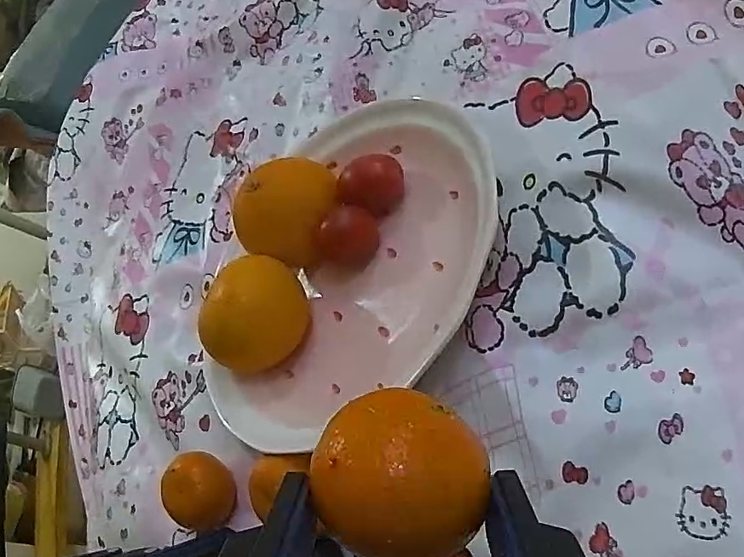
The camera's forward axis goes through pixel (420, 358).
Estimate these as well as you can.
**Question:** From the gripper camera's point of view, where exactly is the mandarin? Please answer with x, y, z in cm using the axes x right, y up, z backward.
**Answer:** (0.0, -2.5, -10.5)

